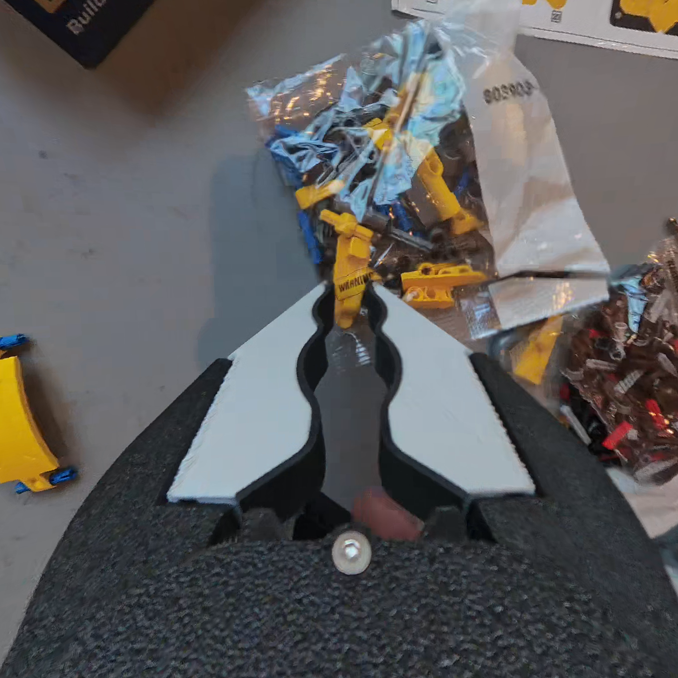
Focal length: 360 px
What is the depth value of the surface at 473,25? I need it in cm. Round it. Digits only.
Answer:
13
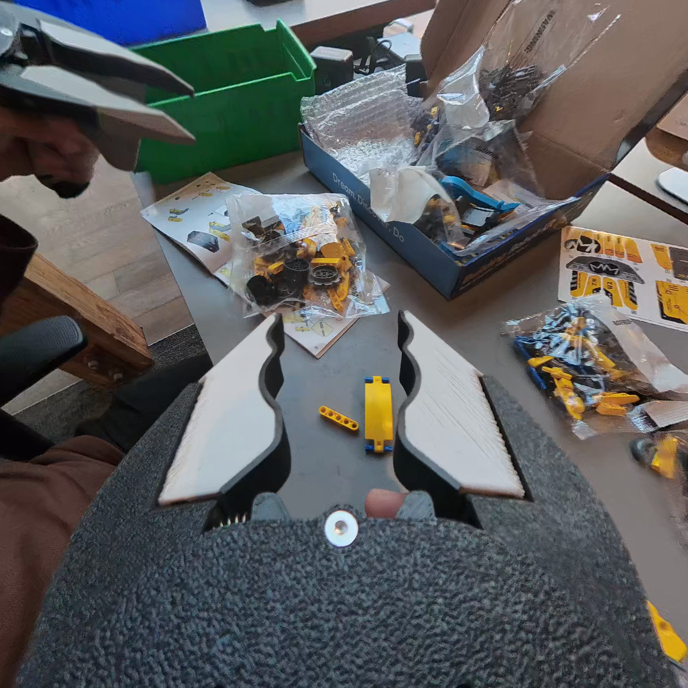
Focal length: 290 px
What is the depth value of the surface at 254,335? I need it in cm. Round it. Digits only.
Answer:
11
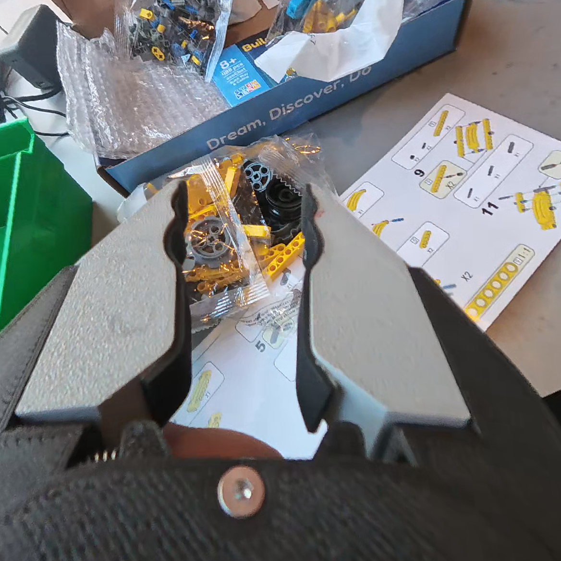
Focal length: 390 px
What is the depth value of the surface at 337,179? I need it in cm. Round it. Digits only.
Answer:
31
